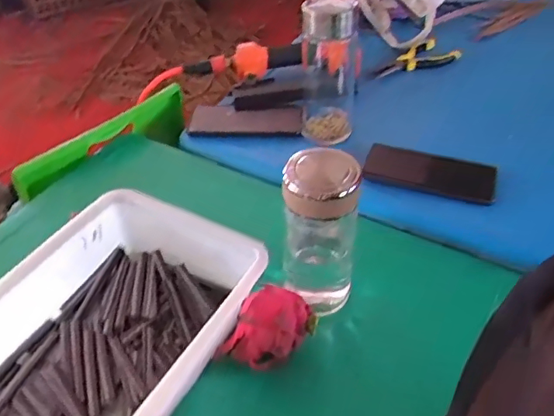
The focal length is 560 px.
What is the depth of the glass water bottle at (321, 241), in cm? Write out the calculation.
Edges: (321, 147), (321, 316)
Actual size across the view: about 16.1 cm
Apparent size = 316 - 147 = 169 px
Distance from the camera = focal length * actual size / apparent size = 560 * 16.1 / 169 = 53.3 cm
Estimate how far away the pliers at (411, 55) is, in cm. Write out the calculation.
Edges: (373, 73), (459, 49)
Actual size across the view: about 14.1 cm
Apparent size = sqrt((459 - 373)^2 + (73 - 49)^2) = 89 px
Distance from the camera = focal length * actual size / apparent size = 560 * 14.1 / 89 = 88.7 cm
